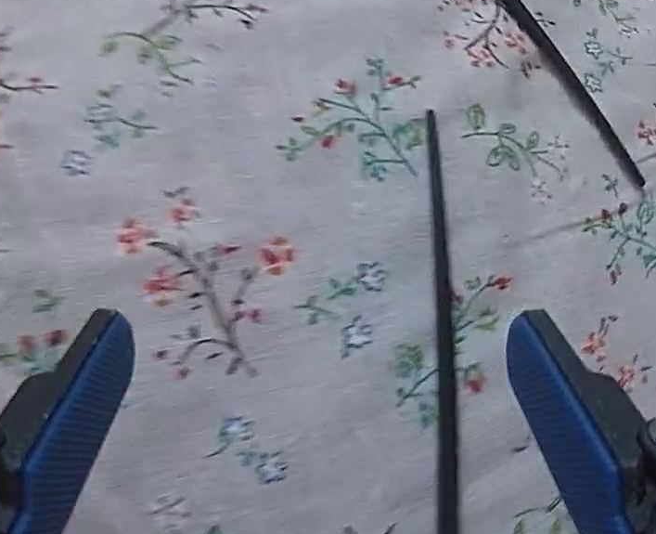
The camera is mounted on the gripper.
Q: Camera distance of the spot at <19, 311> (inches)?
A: 6.1 inches.
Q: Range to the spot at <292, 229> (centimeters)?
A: 17.7 centimeters, roughly.
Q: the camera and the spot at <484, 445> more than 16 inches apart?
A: nope
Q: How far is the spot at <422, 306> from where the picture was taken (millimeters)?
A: Looks like 178 millimeters.
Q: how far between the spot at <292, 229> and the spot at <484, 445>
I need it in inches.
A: approx 3.6 inches
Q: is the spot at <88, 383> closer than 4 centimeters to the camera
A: nope
